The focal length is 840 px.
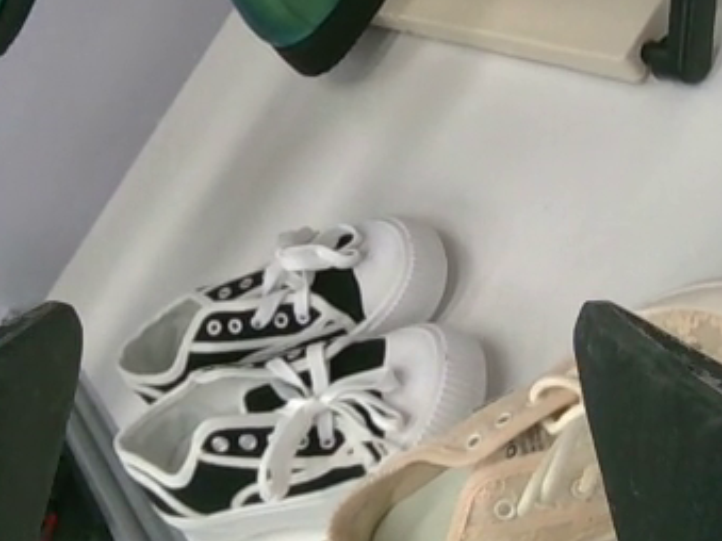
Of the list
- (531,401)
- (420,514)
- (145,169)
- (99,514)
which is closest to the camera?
(531,401)

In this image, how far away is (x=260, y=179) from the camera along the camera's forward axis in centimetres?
71.9

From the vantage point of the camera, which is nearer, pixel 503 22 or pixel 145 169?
pixel 503 22

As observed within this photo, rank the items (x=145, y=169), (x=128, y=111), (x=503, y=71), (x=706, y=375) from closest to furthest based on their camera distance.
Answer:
(x=706, y=375) < (x=503, y=71) < (x=145, y=169) < (x=128, y=111)

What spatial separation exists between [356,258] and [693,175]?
0.20 m

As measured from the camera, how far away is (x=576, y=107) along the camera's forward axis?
0.51 metres

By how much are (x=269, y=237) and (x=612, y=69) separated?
0.31 metres

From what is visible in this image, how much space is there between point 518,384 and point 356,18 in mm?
333

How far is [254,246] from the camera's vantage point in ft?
2.24

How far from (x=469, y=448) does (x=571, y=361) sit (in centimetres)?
5.9

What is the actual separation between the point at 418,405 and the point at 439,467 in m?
0.06

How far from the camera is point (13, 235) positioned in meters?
0.93

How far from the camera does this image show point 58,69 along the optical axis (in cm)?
88.4

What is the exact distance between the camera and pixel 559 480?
1.013 ft

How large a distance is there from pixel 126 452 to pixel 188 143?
0.40 meters

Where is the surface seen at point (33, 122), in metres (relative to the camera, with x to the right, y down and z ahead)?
(-0.357, -0.161, 0.891)

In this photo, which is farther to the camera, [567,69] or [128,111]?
[128,111]

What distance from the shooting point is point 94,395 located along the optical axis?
75.4 centimetres

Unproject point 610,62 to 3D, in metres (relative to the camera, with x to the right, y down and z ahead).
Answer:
(0.144, -0.120, 0.476)

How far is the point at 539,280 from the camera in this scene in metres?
0.48

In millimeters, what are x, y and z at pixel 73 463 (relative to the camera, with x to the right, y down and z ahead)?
(-243, 162, 713)

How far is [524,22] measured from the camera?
1.760 ft

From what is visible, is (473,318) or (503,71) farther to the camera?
(503,71)
